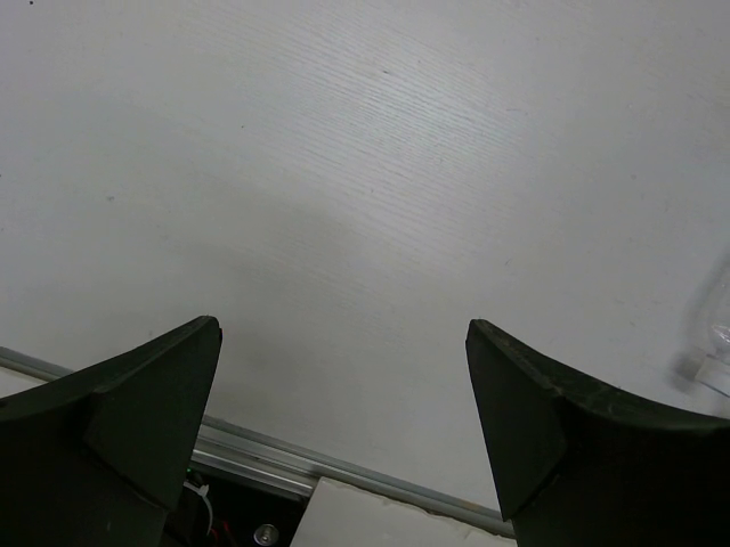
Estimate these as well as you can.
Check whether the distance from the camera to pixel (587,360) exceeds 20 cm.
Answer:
yes
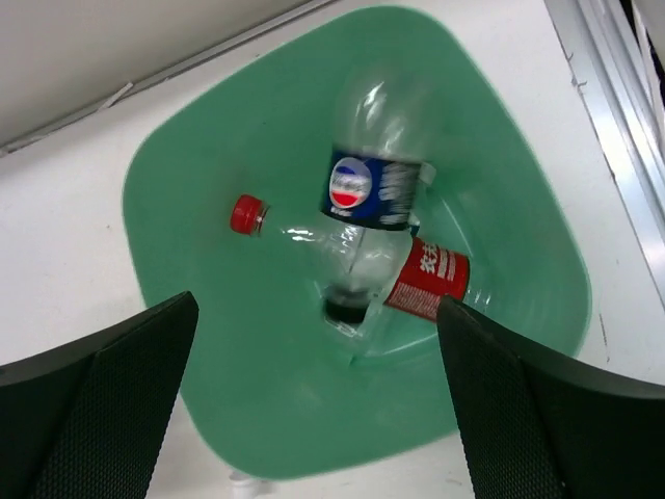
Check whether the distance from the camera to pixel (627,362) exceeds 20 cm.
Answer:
yes
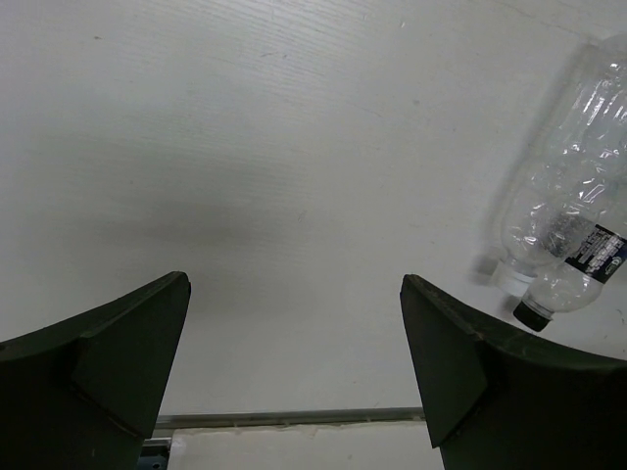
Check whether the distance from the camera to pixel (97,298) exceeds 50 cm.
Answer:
no
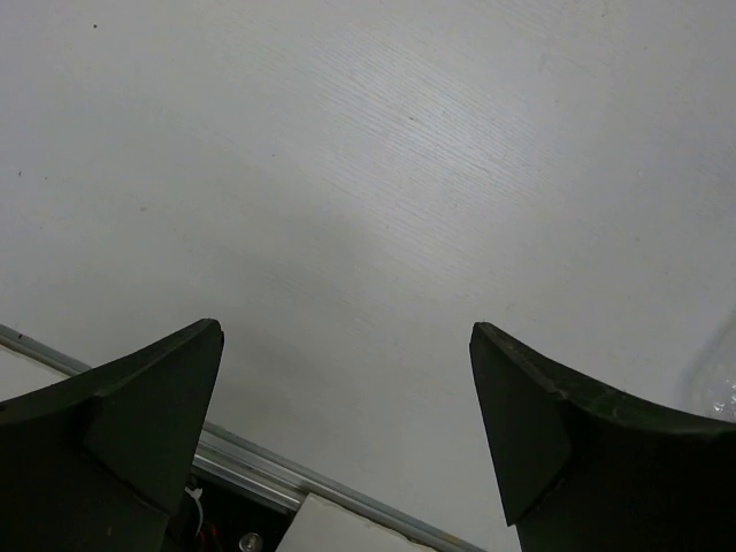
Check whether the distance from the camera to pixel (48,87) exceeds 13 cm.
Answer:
yes
